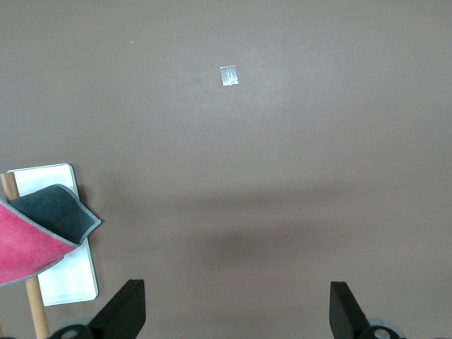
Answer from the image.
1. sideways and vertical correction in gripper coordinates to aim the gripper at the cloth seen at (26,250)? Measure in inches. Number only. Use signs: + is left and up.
12, -3
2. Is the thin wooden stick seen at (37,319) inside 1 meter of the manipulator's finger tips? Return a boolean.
True
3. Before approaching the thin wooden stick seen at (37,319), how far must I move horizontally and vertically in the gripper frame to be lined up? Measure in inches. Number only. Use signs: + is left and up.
12, -7
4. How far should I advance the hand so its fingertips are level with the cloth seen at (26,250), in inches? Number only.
10
